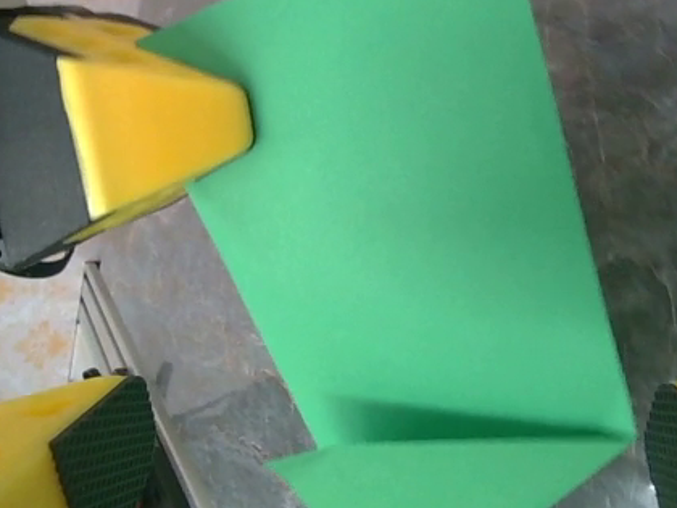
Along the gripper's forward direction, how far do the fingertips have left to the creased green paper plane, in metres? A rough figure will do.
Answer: 0.05
